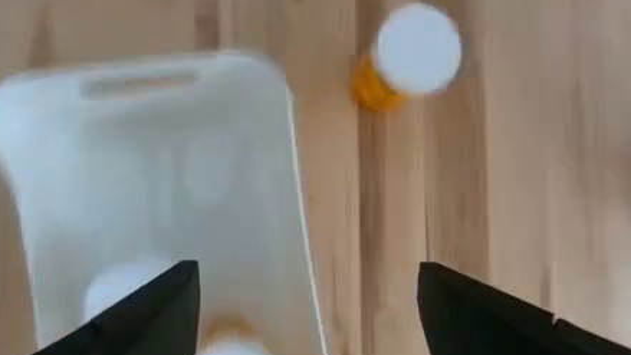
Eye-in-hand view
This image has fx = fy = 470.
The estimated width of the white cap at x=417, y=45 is 4.4 centimeters.
